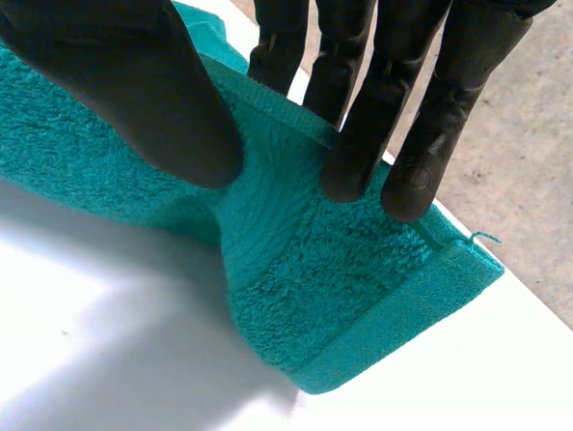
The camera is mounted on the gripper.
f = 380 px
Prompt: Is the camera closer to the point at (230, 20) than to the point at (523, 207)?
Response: No

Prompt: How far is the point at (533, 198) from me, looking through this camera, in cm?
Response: 59.3cm

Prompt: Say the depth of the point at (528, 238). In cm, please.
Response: 60.8cm

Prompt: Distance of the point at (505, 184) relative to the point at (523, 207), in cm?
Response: 4.5cm

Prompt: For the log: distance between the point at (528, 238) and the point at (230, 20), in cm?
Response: 65.8cm

